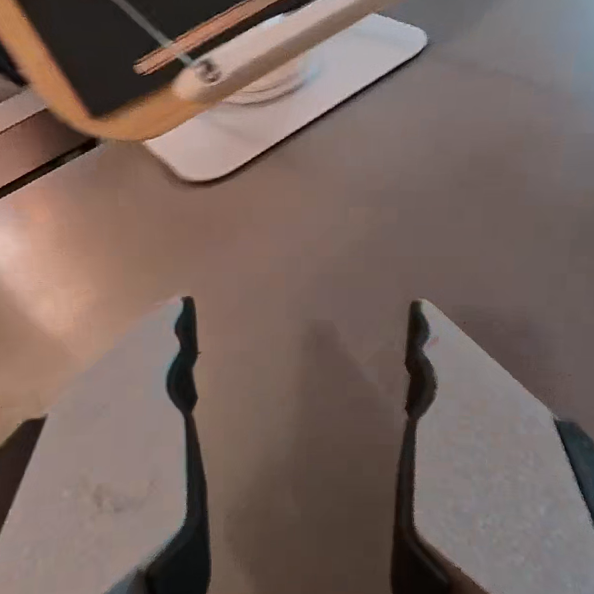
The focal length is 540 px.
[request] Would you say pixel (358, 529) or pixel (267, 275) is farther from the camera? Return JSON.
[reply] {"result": "pixel (267, 275)"}
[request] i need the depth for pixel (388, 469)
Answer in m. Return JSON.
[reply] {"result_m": 0.222}
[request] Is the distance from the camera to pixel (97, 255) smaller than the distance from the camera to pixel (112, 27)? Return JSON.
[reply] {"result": false}
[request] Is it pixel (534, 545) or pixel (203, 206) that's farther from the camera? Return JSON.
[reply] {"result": "pixel (203, 206)"}
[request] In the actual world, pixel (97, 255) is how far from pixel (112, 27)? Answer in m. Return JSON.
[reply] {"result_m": 0.141}
